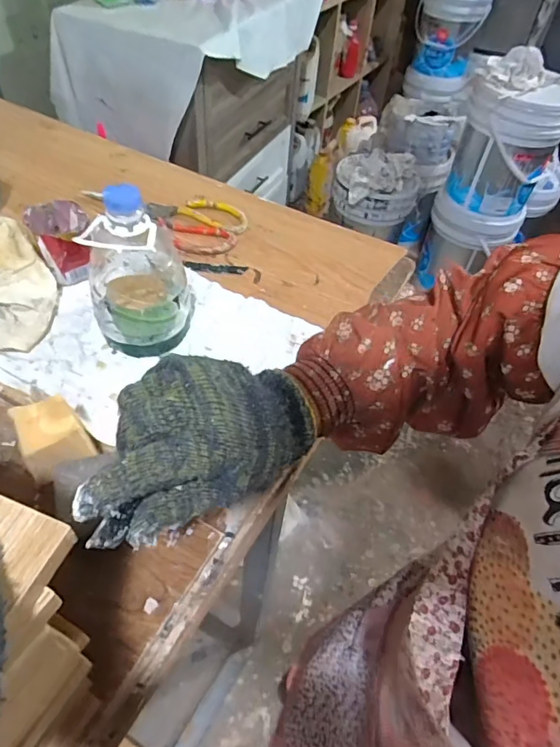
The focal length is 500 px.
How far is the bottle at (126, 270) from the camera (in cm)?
50.5
